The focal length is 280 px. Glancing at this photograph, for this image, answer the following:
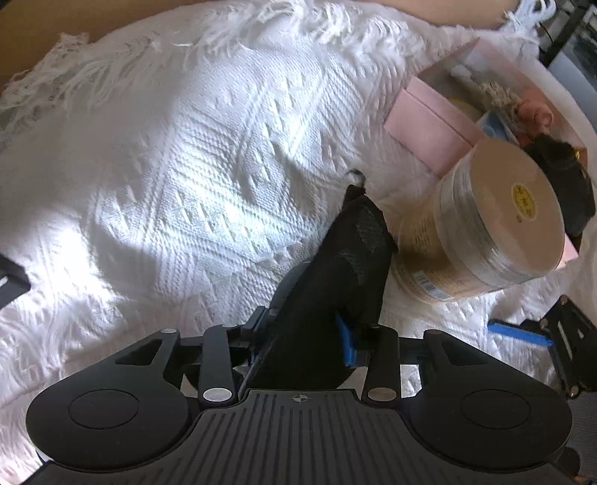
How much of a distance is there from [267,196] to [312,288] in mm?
69

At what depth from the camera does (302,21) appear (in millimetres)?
133

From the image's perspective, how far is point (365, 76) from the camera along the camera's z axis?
176 mm

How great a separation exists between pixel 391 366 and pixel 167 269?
124 mm

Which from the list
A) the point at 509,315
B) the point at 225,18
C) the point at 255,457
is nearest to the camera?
the point at 255,457

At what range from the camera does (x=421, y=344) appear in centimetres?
8.7

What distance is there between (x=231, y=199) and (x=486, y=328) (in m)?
0.186

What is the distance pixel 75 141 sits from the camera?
0.108m

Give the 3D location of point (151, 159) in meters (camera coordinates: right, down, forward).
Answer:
(-0.081, -0.048, 0.131)

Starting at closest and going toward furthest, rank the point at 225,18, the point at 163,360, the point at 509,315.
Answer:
1. the point at 163,360
2. the point at 225,18
3. the point at 509,315

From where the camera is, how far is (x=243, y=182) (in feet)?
0.503

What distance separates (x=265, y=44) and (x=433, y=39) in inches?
6.76

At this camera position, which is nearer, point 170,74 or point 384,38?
point 170,74

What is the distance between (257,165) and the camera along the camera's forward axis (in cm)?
15.8

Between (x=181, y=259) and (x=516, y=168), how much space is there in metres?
0.166

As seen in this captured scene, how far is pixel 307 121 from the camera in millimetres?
168

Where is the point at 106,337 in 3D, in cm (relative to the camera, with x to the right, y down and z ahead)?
(-11.0, 5.0, 12.4)

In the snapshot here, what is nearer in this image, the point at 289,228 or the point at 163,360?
the point at 163,360

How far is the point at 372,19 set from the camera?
0.152 meters

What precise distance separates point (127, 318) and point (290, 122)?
6.03 inches

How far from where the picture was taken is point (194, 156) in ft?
0.461

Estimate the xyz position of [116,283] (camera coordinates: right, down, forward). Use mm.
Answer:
(-102, 20, 131)

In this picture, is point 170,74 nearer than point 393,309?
Yes
